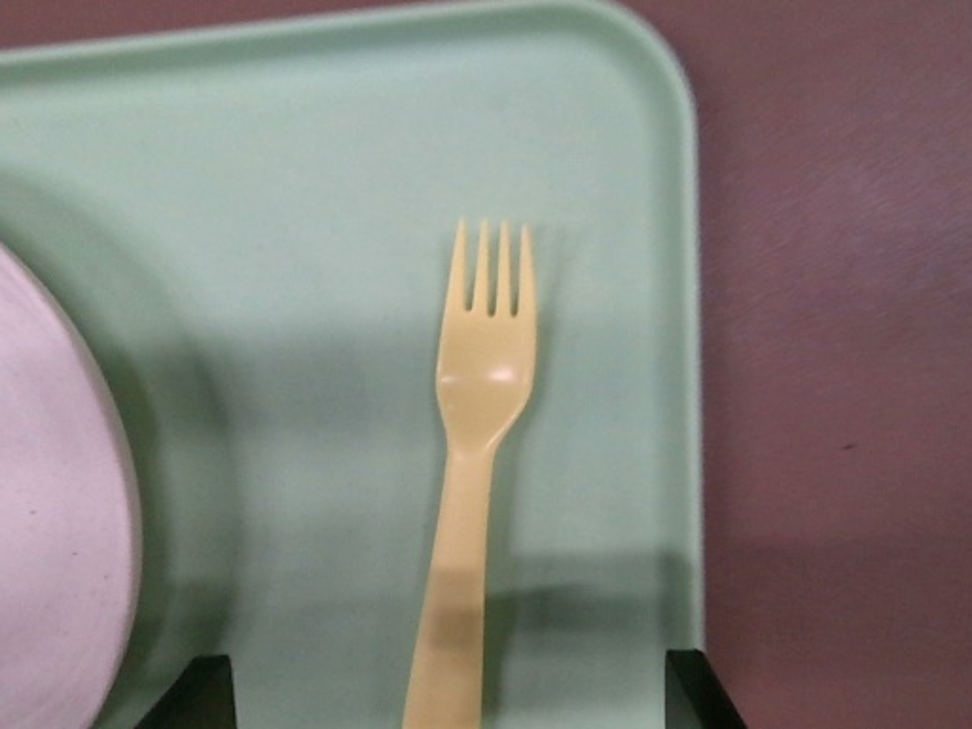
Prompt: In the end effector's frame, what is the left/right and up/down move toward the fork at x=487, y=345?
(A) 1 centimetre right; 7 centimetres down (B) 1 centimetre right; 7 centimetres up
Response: (B) 1 centimetre right; 7 centimetres up

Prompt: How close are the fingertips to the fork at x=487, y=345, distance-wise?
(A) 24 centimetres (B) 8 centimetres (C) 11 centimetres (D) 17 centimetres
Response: (B) 8 centimetres

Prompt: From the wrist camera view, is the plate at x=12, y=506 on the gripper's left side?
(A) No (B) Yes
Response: (B) Yes

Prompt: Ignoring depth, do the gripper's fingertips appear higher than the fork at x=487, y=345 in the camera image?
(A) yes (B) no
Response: (B) no

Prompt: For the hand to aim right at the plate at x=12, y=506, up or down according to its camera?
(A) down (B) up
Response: (B) up

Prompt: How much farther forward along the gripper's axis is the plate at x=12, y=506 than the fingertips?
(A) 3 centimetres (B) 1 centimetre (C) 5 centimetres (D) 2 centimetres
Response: (C) 5 centimetres

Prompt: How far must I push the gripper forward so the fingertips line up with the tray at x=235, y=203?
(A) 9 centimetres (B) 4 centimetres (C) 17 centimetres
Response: (B) 4 centimetres

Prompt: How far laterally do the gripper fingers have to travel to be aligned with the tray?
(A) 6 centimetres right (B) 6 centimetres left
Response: (B) 6 centimetres left

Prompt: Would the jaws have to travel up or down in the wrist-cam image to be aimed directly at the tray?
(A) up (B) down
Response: (A) up

